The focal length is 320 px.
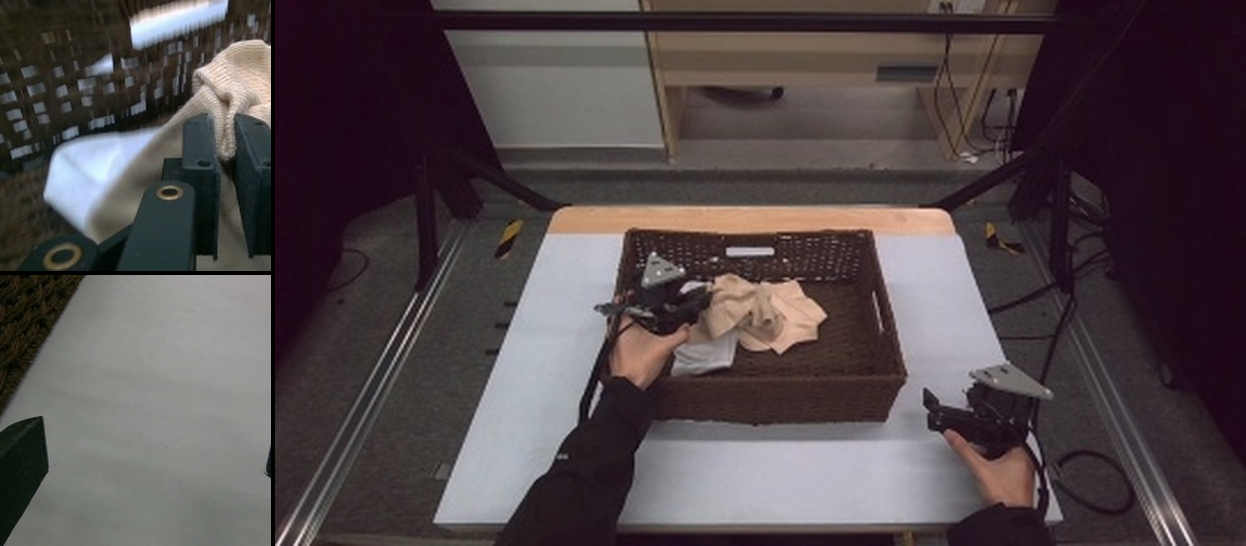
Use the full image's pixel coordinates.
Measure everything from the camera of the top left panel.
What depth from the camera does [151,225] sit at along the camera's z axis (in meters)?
0.063

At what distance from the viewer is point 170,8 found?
19.3 cm

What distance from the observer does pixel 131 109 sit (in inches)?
9.28

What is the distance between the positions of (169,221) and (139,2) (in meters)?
0.150

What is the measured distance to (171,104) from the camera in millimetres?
250

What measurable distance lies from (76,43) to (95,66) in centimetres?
1.9

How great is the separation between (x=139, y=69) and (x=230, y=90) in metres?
0.103

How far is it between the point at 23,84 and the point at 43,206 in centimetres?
7.3

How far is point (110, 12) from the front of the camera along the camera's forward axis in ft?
0.588

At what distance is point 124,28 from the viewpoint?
0.622ft

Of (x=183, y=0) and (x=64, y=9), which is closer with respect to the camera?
(x=64, y=9)

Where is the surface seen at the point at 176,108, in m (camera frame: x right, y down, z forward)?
(0.033, -0.022, 0.255)

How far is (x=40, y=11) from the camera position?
6.46 inches

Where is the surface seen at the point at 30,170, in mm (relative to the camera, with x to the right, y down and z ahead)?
(-66, 22, 222)

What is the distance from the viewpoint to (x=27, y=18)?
164 millimetres

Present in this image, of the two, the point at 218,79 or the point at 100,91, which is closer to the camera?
the point at 218,79

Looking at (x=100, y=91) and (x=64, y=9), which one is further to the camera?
(x=100, y=91)
